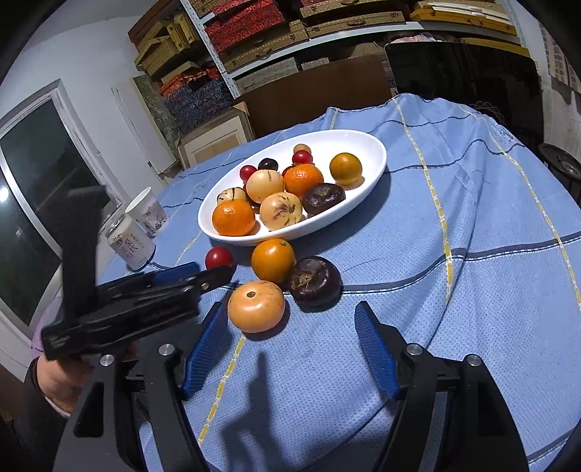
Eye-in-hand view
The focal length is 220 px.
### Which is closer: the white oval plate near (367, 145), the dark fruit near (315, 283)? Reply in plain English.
In this photo, of the white oval plate near (367, 145) and the dark fruit near (315, 283), the one closer to the camera is the dark fruit.

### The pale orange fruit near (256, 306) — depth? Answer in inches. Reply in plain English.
The range from the camera to the pale orange fruit near (256, 306) is 6.0 inches.

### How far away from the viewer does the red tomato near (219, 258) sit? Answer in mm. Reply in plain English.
The estimated depth of the red tomato near (219, 258) from the camera is 218 millimeters.

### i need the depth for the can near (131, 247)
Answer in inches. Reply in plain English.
The distance between the lens and the can near (131, 247) is 12.1 inches.

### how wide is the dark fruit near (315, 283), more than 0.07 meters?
No

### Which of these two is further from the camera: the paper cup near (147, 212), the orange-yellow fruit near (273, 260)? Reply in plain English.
Checking the paper cup near (147, 212) against the orange-yellow fruit near (273, 260), the farther from the camera turns out to be the paper cup.

